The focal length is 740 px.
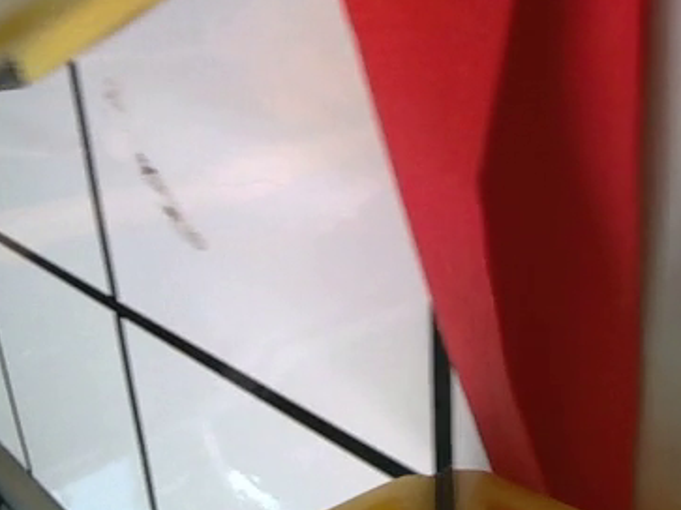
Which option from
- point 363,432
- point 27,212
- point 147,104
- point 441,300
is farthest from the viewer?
point 27,212

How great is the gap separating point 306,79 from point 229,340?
58mm

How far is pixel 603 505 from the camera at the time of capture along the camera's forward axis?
8.2 centimetres

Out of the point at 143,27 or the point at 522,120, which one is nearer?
the point at 522,120

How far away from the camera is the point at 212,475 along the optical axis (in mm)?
166

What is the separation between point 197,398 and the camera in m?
0.160

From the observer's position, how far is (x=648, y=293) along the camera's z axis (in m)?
0.073

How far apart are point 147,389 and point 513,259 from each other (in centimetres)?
12.1

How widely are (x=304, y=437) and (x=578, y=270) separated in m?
0.072

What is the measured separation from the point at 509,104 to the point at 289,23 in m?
0.041

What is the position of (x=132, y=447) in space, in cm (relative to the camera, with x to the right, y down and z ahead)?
(-5.3, 4.9, 19.8)

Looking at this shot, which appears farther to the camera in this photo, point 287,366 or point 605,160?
point 287,366

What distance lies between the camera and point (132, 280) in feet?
0.548

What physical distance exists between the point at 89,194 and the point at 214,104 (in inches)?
2.37

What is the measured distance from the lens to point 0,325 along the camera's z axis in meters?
0.256

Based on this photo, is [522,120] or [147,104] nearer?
[522,120]

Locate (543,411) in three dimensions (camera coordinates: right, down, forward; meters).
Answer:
(0.023, 0.018, 0.083)

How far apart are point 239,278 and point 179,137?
27 millimetres

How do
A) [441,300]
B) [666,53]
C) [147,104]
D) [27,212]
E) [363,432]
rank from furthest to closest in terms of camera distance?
1. [27,212]
2. [147,104]
3. [363,432]
4. [441,300]
5. [666,53]

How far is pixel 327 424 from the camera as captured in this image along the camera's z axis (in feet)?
0.411

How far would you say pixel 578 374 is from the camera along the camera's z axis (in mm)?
78

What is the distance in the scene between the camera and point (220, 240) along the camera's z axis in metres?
0.134

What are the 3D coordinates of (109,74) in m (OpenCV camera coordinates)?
(-0.044, -0.035, 0.147)
